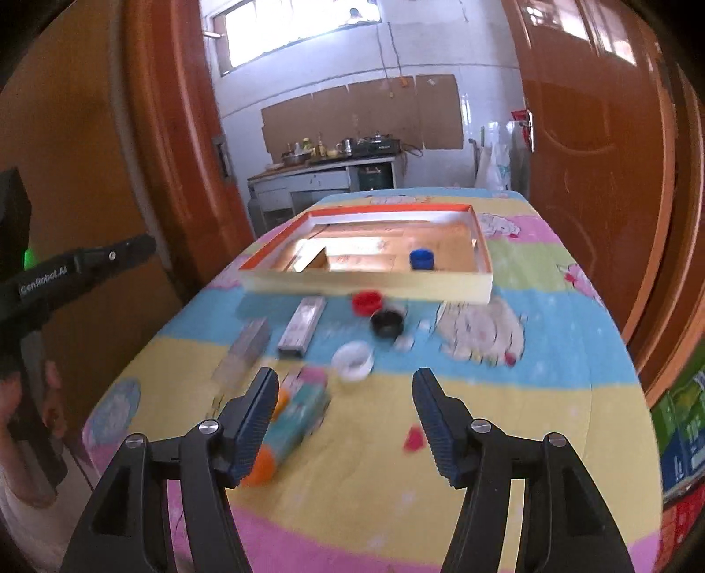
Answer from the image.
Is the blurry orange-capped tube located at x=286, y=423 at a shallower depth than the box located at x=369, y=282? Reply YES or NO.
YES.
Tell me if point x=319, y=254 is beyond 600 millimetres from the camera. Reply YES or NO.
NO.
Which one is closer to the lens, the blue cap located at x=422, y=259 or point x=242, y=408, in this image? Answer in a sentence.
That's point x=242, y=408.
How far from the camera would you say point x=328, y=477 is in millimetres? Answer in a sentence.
The depth is 140 millimetres.
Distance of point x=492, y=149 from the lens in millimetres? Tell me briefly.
Looks like 1199 millimetres.
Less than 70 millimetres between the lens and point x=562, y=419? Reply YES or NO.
NO.
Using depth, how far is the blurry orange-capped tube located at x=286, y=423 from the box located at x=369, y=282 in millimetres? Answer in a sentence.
It comes to 160 millimetres.
